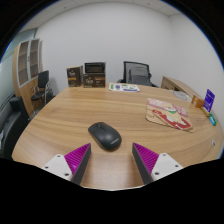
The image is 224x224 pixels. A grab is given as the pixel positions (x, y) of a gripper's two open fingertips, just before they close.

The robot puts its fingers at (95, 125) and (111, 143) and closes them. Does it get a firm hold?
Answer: No

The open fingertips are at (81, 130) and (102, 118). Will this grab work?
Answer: No

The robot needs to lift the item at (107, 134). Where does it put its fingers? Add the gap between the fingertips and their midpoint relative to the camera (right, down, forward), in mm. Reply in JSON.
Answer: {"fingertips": [[98, 149], [123, 137]], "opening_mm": 81, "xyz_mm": [-1, 85, 224]}

